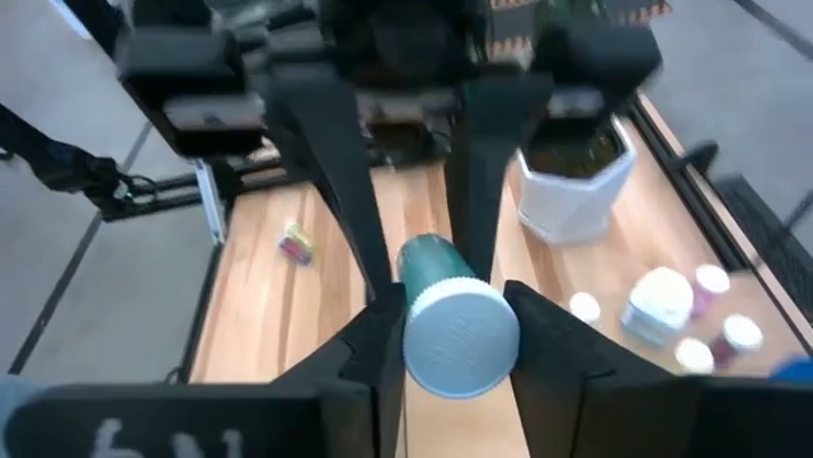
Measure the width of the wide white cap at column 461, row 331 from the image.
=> Somewhere near 2.5 cm.
